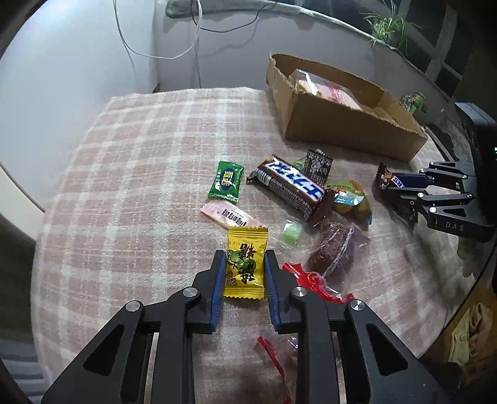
Set the gripper width for the green candy at (226, 183): how wide is it? Measure in m.
=> 0.023
what is distance between the bar at (393, 180) and the yellow candy packet at (245, 264)
Measure in m.
=> 0.186
Tell me which of the bar at (393, 180) and the yellow candy packet at (245, 264) sits nearer to the lens.
=> yellow candy packet
Which lies at the greater depth: the box at (351, 130) or the pink sachet at (231, 215)?
=> box
